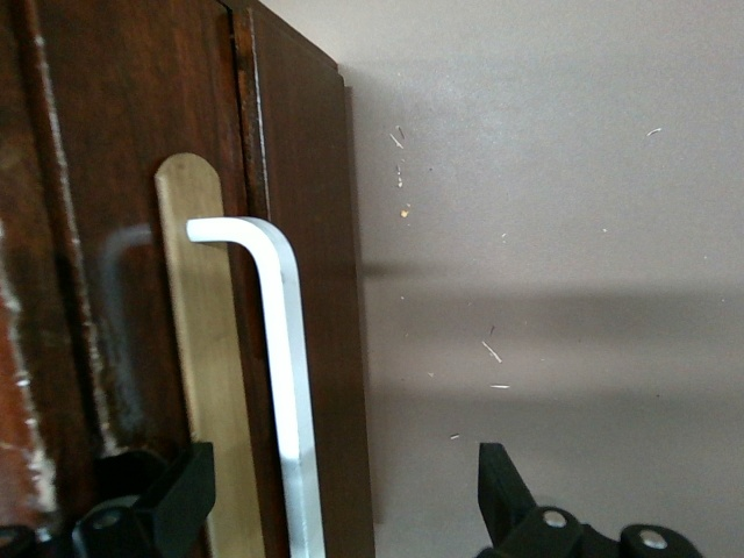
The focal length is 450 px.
| three-part gripper move to the white handle | 25 millimetres left; 79 millimetres up; 21 millimetres back. |
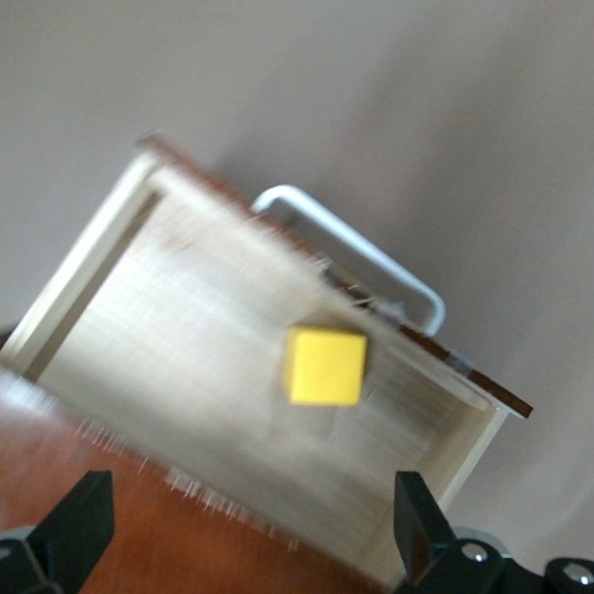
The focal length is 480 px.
| three-part gripper move to the white handle | 18 millimetres right; 131 millimetres up; 271 millimetres forward. |
